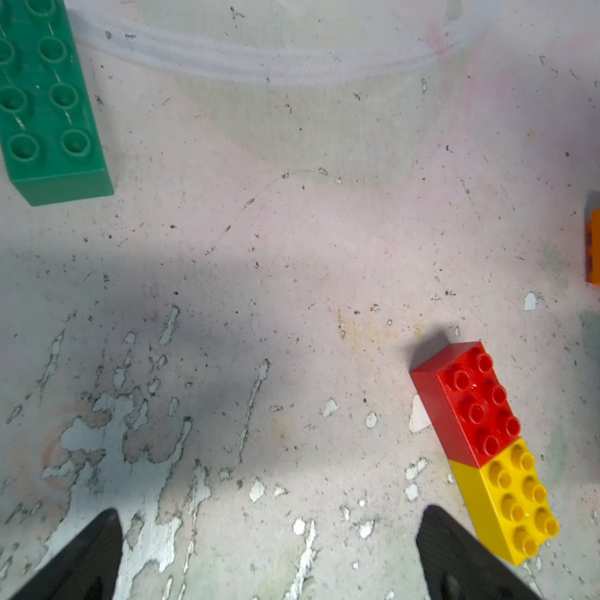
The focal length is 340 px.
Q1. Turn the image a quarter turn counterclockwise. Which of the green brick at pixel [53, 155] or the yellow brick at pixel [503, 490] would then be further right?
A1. The yellow brick.

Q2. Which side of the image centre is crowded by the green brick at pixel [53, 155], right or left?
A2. Left.

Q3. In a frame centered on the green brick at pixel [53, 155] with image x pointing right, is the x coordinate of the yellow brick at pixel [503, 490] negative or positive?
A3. Positive.

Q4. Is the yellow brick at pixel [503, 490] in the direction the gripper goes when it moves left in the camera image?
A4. No.

